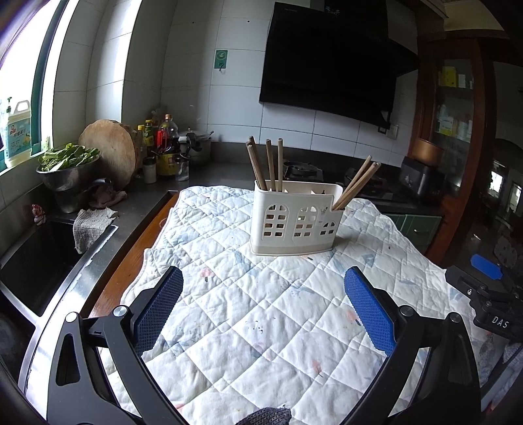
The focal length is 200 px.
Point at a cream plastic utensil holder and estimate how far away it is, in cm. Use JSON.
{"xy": [295, 220], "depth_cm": 37.9}
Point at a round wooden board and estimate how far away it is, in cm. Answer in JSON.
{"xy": [109, 136], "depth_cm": 54.3}
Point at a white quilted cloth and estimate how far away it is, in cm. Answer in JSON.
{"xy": [257, 332], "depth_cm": 24.7}
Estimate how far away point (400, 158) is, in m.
1.264
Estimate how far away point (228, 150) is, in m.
1.151
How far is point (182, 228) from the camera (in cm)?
46.3
